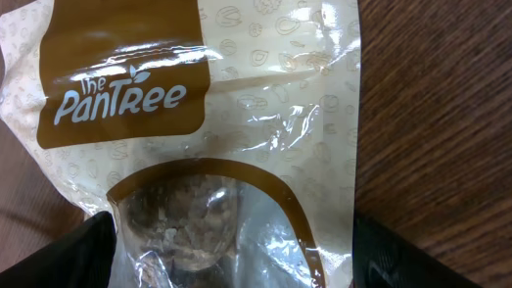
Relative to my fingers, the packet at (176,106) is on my left.
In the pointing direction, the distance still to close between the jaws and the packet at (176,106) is 0.5 inches.
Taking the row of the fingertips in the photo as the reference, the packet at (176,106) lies above it.
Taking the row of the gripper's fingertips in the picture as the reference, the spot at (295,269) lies below it.
